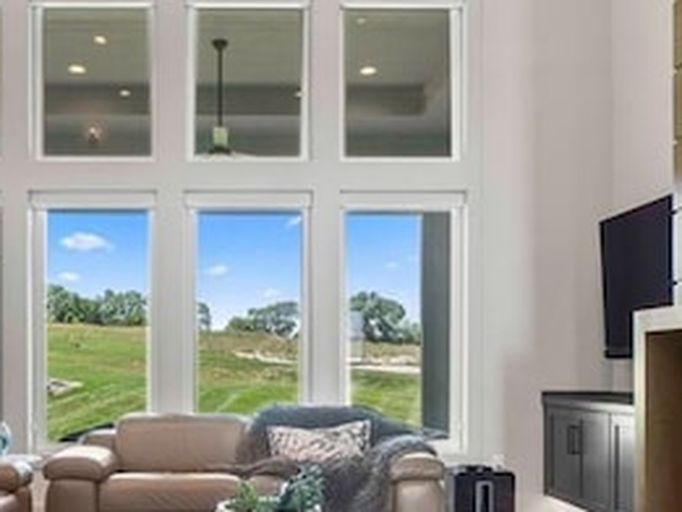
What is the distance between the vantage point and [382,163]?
6.21m

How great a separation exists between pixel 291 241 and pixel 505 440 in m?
2.00

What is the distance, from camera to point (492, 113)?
248 inches

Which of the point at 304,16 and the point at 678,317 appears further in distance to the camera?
the point at 304,16

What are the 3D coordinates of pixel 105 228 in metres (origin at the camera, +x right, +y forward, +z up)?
(-1.65, 6.11, 0.19)

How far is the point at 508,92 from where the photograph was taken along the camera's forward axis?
249 inches

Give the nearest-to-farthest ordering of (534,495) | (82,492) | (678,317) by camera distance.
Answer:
1. (678,317)
2. (82,492)
3. (534,495)

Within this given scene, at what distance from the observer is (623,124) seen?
244 inches

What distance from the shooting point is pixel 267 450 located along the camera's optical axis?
5.03m

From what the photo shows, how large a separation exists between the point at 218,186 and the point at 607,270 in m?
2.59

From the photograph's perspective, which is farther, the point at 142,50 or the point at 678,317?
the point at 142,50

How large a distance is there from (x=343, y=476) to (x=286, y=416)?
65 centimetres

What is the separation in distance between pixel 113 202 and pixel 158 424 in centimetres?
166

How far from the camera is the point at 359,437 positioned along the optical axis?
5.04m

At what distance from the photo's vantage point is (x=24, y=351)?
592 cm

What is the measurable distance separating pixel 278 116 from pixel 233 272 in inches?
44.9

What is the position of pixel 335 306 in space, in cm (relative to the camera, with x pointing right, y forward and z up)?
(-5, 616, -36)

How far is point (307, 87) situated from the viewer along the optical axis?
6249 millimetres

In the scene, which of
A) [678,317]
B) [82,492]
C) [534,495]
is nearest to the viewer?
[678,317]

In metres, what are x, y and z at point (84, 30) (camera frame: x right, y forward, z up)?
(-1.80, 6.21, 1.56)

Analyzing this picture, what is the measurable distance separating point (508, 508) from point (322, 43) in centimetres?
333

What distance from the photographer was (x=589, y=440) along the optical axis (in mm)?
5271

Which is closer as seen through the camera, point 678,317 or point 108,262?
point 678,317
